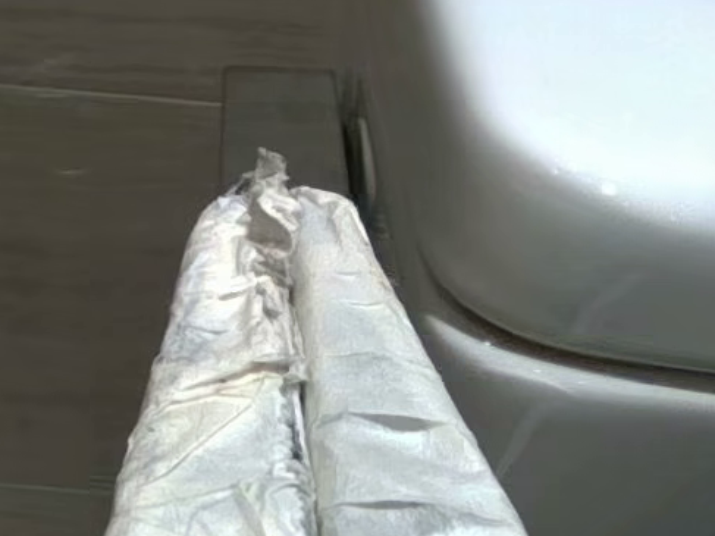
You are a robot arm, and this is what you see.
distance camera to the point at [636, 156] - 130 mm
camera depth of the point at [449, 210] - 136 mm
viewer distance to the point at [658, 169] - 130 mm
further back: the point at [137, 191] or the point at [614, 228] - the point at [137, 191]
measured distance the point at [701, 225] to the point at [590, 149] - 17 mm
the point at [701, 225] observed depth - 130 mm
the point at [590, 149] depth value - 129 mm
